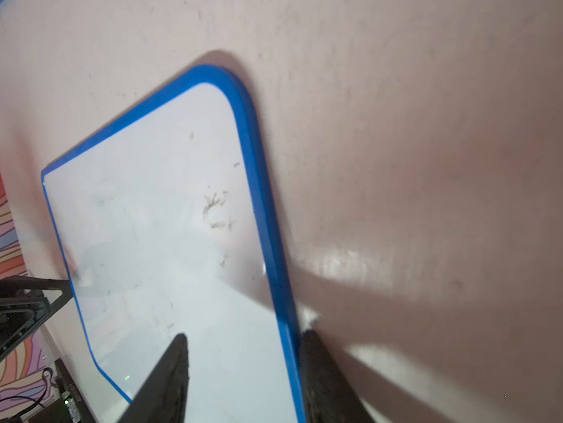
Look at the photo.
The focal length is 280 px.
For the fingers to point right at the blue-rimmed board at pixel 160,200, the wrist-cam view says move up.
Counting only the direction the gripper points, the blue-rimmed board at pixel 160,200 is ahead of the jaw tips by 2.5in.
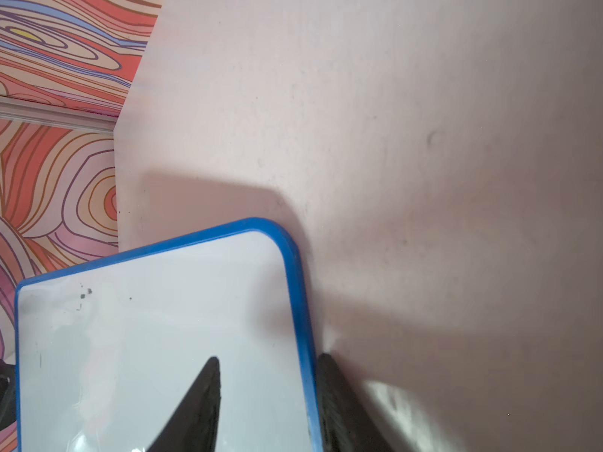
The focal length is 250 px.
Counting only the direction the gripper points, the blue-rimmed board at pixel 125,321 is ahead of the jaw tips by 3.4in.
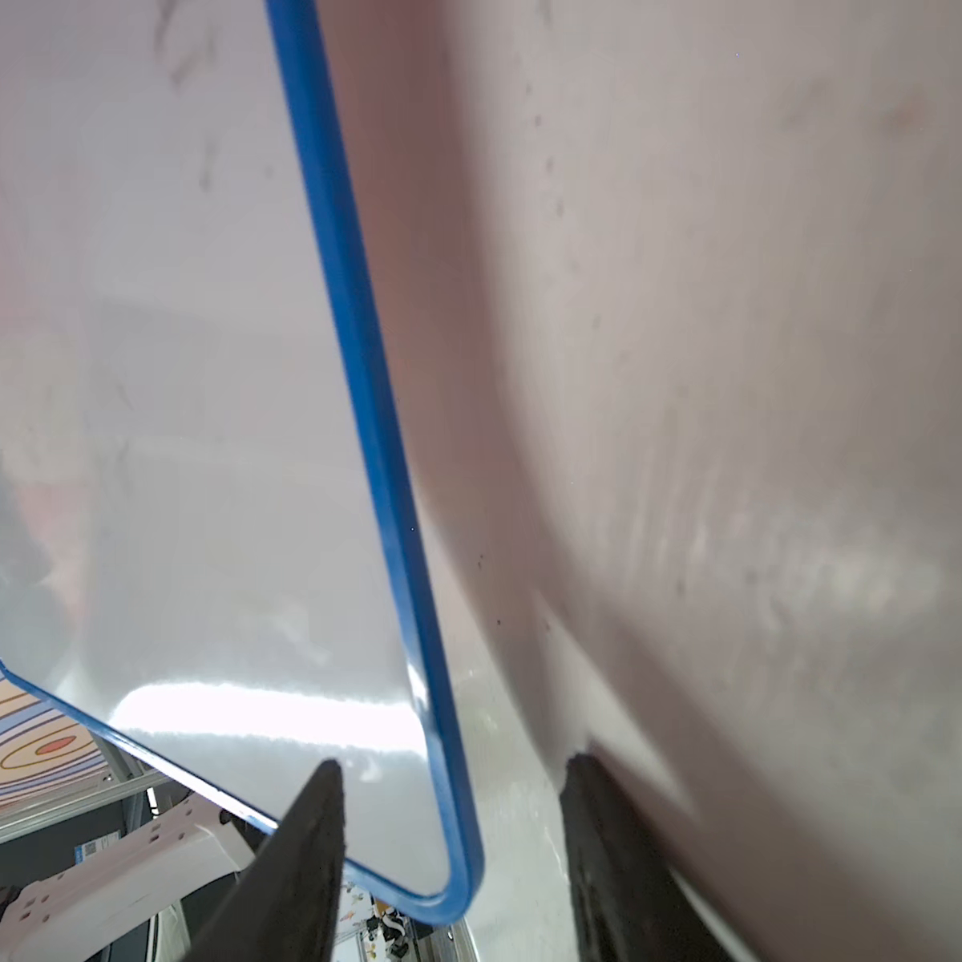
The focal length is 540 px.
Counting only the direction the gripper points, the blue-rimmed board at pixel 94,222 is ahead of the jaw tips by 1.9in.
